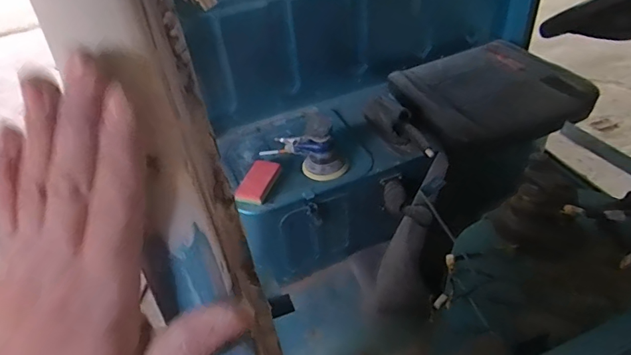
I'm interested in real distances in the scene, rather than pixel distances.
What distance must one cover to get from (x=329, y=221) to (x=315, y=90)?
43.1 centimetres

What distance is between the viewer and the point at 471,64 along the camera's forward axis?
1.337 metres

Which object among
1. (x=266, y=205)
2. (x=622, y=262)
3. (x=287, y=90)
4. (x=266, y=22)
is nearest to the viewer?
(x=622, y=262)

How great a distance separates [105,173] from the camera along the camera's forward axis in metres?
0.163

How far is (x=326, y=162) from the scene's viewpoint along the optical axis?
44.37 inches

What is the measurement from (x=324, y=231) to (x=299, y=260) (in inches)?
4.56

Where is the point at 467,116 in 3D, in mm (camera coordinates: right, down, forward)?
(360, -144, 1065)

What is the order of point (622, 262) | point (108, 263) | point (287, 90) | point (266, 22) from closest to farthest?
point (108, 263) → point (622, 262) → point (266, 22) → point (287, 90)

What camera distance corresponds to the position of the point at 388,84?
1395 millimetres

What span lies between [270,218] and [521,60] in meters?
0.918

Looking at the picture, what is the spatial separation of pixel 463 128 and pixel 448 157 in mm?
90

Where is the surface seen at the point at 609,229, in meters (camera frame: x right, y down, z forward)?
(0.477, 0.083, 0.727)

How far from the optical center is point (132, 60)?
16.1 centimetres

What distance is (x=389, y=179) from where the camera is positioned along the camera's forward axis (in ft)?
3.763

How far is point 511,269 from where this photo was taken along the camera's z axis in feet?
2.517

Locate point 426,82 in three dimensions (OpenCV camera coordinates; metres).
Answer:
(0.314, -0.267, 1.267)

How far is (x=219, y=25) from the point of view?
112.3 centimetres

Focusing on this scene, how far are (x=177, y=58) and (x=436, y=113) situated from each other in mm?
998

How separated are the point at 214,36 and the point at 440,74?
25.32 inches

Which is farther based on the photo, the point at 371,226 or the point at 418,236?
the point at 371,226

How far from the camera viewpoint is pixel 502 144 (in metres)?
1.170

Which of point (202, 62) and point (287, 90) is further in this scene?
point (287, 90)

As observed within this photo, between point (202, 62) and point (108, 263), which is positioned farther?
point (202, 62)
